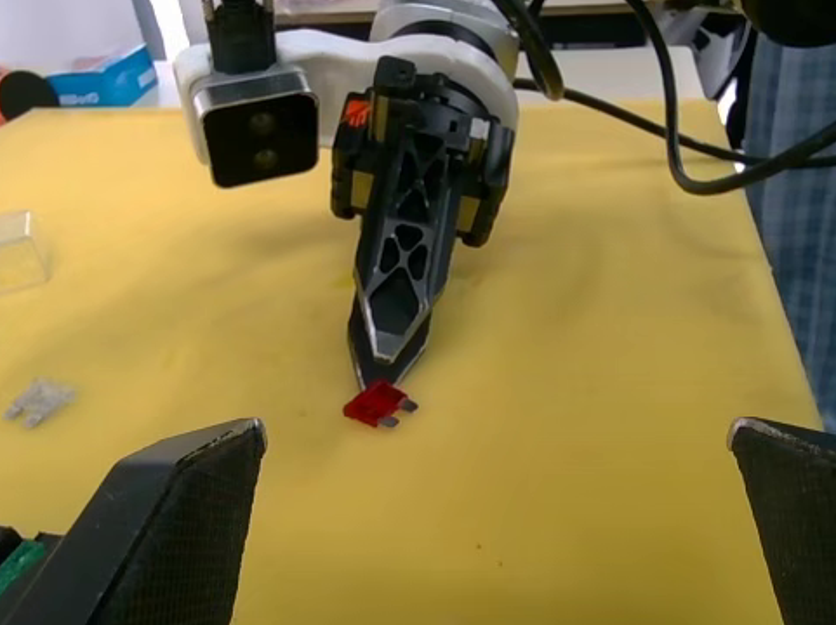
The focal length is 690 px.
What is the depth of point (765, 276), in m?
0.28
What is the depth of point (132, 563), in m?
0.06
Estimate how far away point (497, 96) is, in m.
0.26
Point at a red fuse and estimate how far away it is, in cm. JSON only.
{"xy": [372, 407], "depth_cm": 22.0}
